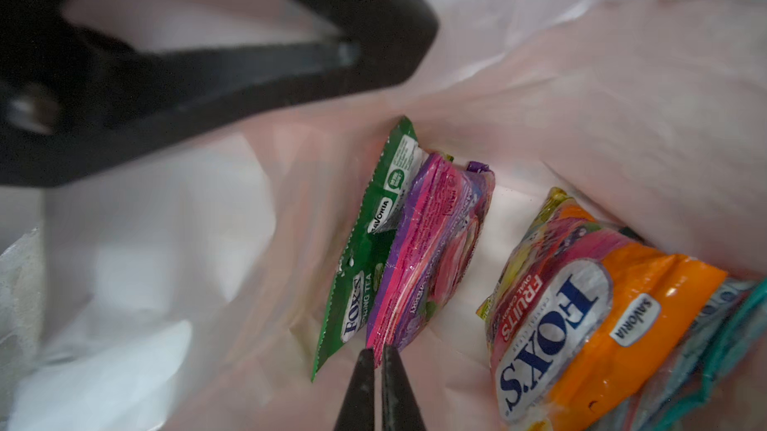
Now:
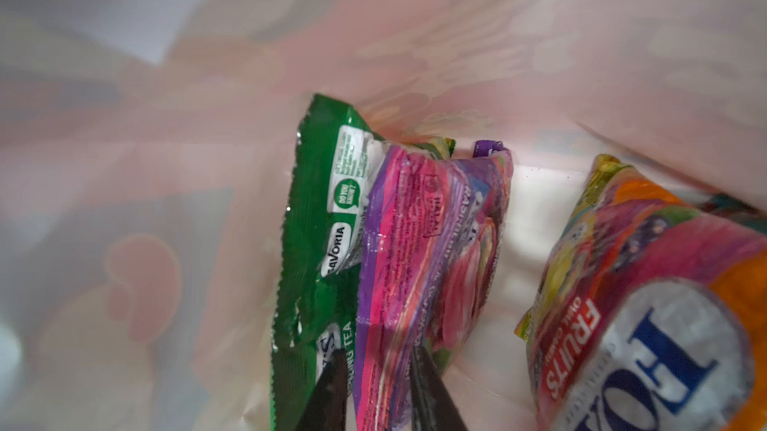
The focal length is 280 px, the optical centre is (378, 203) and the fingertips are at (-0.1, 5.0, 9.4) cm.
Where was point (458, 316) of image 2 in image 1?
[445, 282]
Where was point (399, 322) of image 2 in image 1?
[415, 269]
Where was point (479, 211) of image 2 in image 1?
[472, 208]
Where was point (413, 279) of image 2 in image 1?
[431, 241]
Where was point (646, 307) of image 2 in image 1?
[568, 274]
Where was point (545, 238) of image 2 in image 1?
[508, 244]
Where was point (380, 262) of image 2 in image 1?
[412, 226]
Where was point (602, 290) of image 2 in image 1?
[545, 268]
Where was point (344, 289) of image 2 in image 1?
[375, 246]
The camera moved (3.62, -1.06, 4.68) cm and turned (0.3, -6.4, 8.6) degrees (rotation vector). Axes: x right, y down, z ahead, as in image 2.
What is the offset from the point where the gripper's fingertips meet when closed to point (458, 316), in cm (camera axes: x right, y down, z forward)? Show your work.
Same point in image 1: (445, 282)
Lens distortion: small
Corrected for the turn = (445, 282) rotated by (-0.3, 6.4, -8.6) degrees = (491, 273)
Parallax in y = 273 - 316 = -43 px
Pixels from centre = 273 - 203 = 70 px
Depth = (focal length * move down - pixels from centre * move ahead) / parallax = (280 * (-1.06) - 70 * 4.68) / (-43) = (-296.8 - 327.6) / (-43) = -624.4 / (-43) = 14.5 cm
Right of the camera ≈ 4.2 cm
Down from the camera ≈ 5.5 cm
Offset = (right, down, depth) - fingertips = (4.2, 5.5, 14.5) - (-0.1, 5.0, 9.4) = (4.3, 0.5, 5.1) cm
Is that point where the fingertips would close? no
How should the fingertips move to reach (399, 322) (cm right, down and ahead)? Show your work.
Same point in image 1: (415, 269)
Lens distortion: small
Corrected for the turn = (415, 269) rotated by (-0.3, 6.4, -8.6) degrees = (457, 263)
Parallax in y = 263 - 322 = -59 px
Pixels from centre = 263 - 203 = 60 px
Depth = (focal length * move down - pixels from centre * move ahead) / parallax = (280 * (-1.06) - 60 * 4.68) / (-59) = (-296.8 - 280.8) / (-59) = -577.6 / (-59) = 9.8 cm
Right of the camera ≈ 0.8 cm
Down from the camera ≈ 3.9 cm
Offset = (right, down, depth) - fingertips = (0.8, 3.9, 9.8) - (-0.1, 5.0, 9.4) = (0.9, -1.1, 0.4) cm
Is that point where the fingertips would close? maybe
